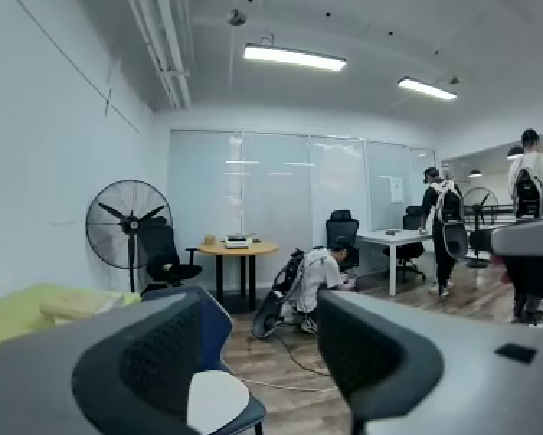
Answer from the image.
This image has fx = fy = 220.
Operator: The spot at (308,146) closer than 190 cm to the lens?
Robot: no
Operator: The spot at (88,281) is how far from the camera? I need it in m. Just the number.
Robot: 1.465
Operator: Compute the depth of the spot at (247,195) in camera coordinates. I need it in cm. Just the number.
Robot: 337.0
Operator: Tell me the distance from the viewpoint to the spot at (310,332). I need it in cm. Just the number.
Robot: 204.2
